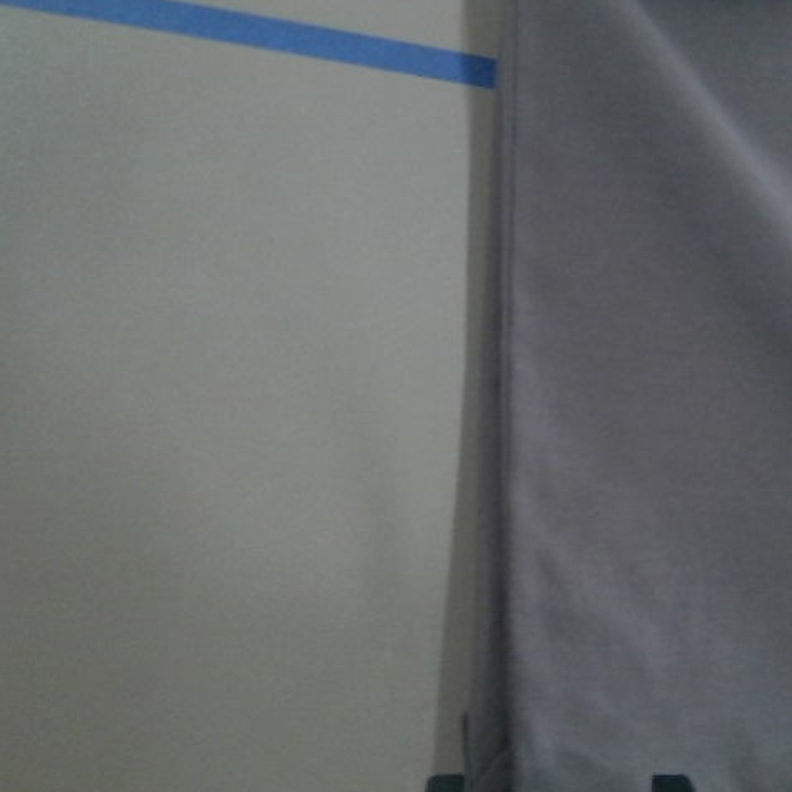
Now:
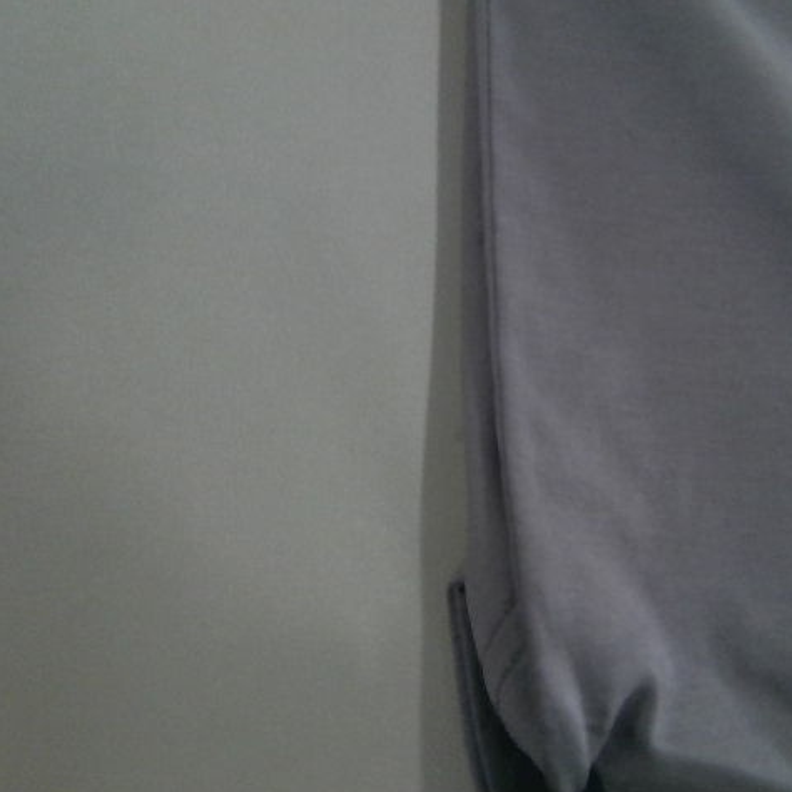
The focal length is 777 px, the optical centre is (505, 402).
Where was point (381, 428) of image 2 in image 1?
[409, 564]
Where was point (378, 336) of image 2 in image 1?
[407, 474]
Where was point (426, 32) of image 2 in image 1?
[456, 178]
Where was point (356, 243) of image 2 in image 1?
[388, 383]
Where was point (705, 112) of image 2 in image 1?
[717, 252]
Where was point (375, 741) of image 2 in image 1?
out of view
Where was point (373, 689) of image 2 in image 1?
out of view
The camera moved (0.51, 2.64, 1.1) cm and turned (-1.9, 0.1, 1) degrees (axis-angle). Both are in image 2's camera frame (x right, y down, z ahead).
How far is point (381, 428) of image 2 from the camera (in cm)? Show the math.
Same point in image 1: (409, 564)
Lens distortion: small
With the camera's turn undone = (409, 564) rotated by (1.9, -0.1, -1) degrees = (411, 539)
Shift in y = 539 - 428 = 111 px
Pixels from centre = 539 - 402 = 137 px
Depth = (focal length * move down - pixels from centre * move ahead) / shift = (777 * 2.64 - 137 * 1.1) / 111 = (2051.28 - 150.7) / 111 = 1900.58 / 111 = 17.1 cm
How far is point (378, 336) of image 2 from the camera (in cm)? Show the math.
Same point in image 1: (407, 474)
Lens distortion: small
With the camera's turn undone = (407, 474) rotated by (1.9, -0.1, -1) degrees = (407, 450)
Shift in y = 450 - 336 = 114 px
Pixels from centre = 450 - 402 = 48 px
Depth = (focal length * move down - pixels from centre * move ahead) / shift = (777 * 2.64 - 48 * 1.1) / 114 = (2051.28 - 52.8) / 114 = 1998.48 / 114 = 17.5 cm
